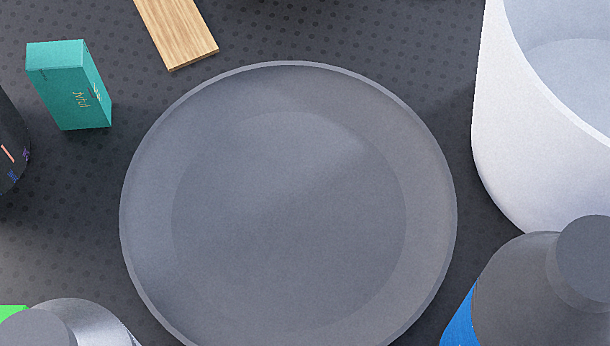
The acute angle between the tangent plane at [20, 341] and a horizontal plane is 0°.
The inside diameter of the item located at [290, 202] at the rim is 17.9 cm.
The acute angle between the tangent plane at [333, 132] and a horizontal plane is 0°.
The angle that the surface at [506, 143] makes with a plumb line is 7°.
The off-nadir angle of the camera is 24°.
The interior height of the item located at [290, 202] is 1.5 cm.
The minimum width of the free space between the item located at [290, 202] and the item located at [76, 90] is 2.9 cm.
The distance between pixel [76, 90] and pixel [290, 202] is 13.4 cm.
